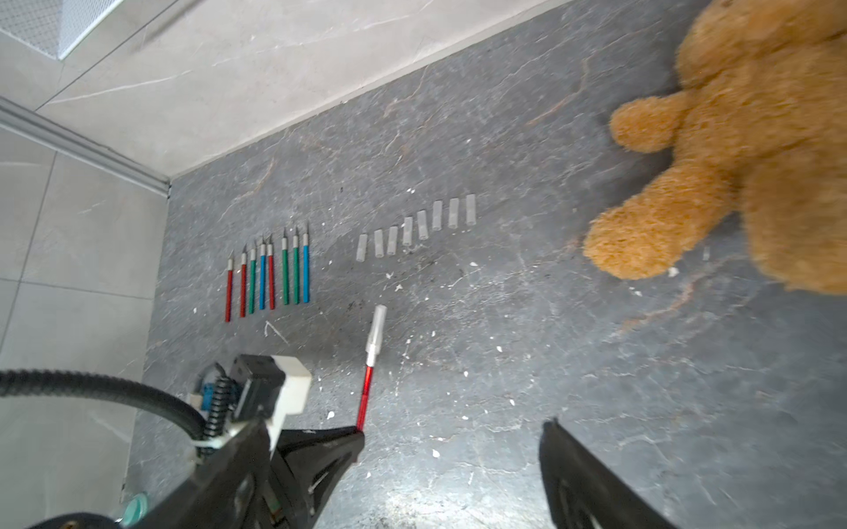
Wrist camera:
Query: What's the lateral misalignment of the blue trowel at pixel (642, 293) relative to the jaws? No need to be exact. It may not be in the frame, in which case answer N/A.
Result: N/A
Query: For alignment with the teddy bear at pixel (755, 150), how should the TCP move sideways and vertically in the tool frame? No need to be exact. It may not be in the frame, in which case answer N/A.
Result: right by 29 cm / up by 6 cm
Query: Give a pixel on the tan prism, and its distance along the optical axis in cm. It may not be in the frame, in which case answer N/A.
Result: N/A
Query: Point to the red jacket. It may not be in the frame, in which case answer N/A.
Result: N/A
